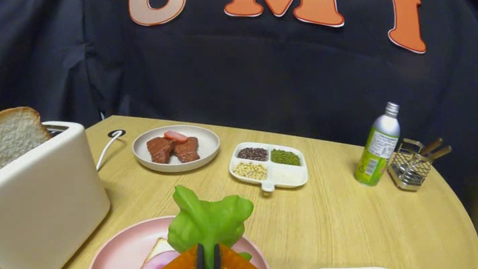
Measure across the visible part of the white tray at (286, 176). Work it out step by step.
True span ≈ 17.1 cm
Edges: (229, 162), (307, 173)
Apparent span = √((307 - 229)² + (173 - 162)²) = 79 px
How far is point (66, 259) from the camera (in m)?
0.22
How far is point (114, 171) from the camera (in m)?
0.46
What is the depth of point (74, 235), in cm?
24.1
